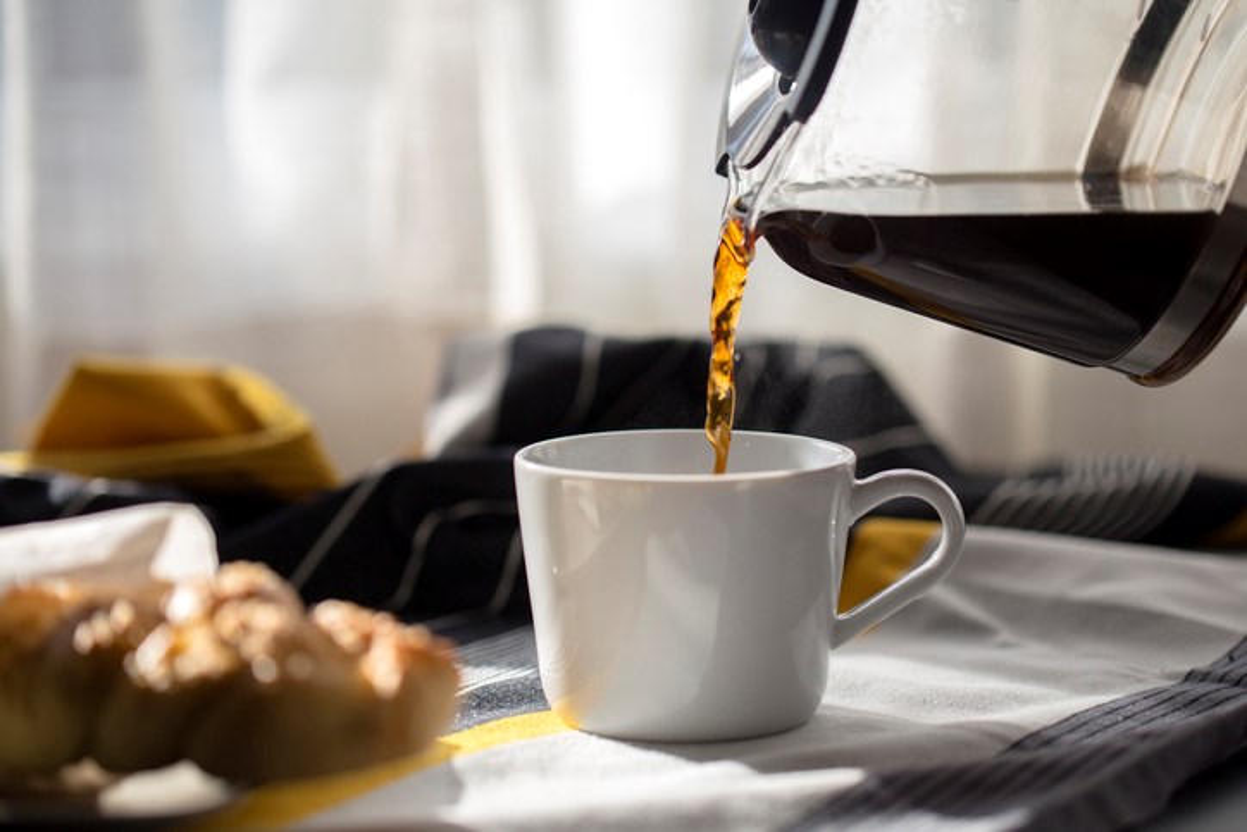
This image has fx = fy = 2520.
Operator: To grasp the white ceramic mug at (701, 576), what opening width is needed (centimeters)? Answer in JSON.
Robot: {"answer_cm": 7.6}
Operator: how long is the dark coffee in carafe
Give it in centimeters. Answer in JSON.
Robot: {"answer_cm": 12.3}
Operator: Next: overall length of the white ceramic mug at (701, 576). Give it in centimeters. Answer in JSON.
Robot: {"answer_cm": 10.7}
